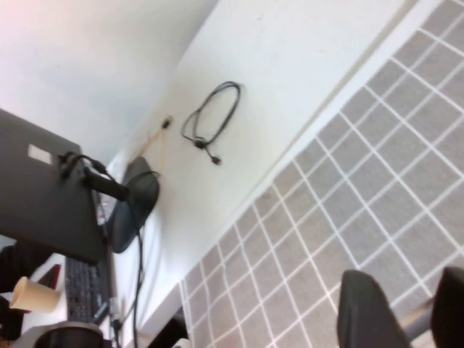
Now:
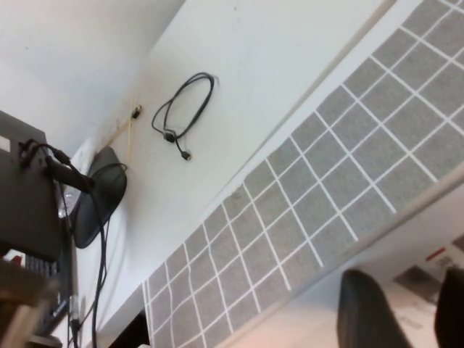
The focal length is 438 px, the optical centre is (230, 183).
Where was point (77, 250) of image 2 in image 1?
[114, 255]
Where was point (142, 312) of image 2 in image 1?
[180, 309]
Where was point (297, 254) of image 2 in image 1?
[327, 246]
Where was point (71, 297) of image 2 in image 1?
[111, 299]
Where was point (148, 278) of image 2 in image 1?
[184, 277]
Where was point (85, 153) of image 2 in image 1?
[119, 163]
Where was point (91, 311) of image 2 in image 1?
[131, 311]
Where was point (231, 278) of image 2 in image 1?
[264, 272]
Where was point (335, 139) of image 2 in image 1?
[360, 137]
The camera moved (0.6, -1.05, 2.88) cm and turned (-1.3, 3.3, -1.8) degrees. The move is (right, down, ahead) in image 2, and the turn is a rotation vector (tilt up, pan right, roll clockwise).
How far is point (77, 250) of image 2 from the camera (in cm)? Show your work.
In image 1: (114, 255)
Lens distortion: small
Corrected for the turn = (114, 255) rotated by (1.3, -3.3, 1.8) degrees = (85, 242)
Shift in x = 85 - 77 = 8 px, too small to triangulate
Depth by eye ≈ 82.1 cm
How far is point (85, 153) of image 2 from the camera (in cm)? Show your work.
In image 1: (119, 163)
Lens distortion: small
Corrected for the turn = (119, 163) rotated by (1.3, -3.3, 1.8) degrees = (92, 149)
Shift in x = 92 - 85 = 7 px, too small to triangulate
Depth by eye ≈ 103.0 cm
